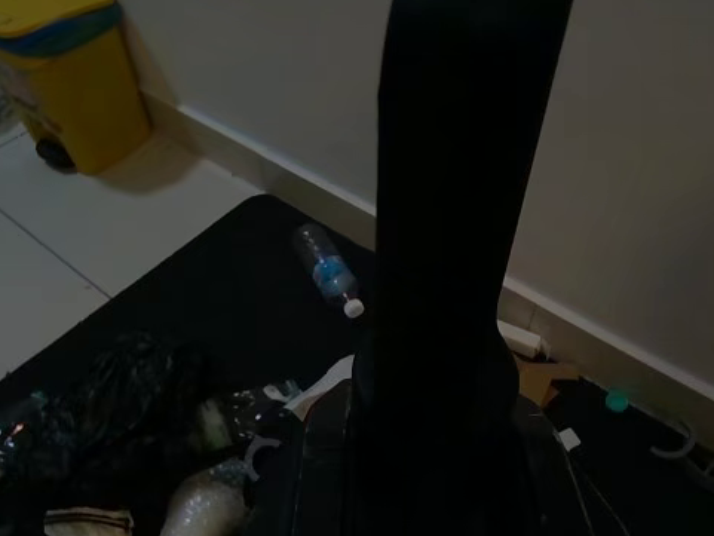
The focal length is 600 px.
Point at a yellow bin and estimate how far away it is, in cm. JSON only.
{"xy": [45, 25], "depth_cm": 93.7}
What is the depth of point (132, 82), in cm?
113.0
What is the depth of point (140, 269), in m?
1.004
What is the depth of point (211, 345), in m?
0.890
